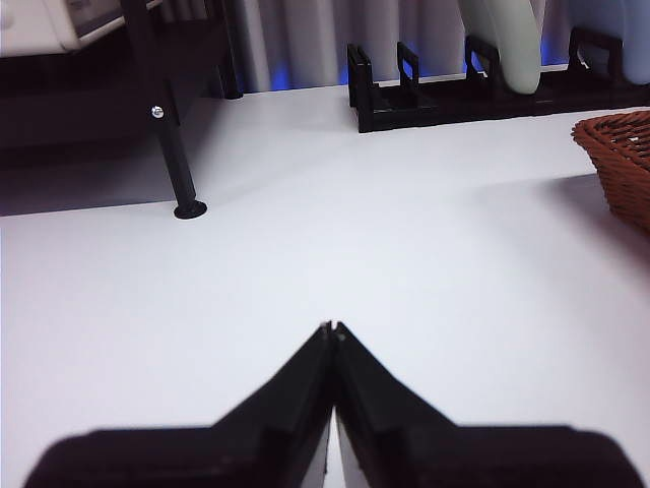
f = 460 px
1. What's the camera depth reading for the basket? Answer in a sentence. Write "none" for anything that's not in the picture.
It's about 31.8 cm away.
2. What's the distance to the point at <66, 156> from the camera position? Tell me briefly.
55.3 cm from the camera.
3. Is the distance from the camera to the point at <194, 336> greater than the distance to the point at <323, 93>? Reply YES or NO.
NO
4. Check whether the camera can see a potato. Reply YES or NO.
NO
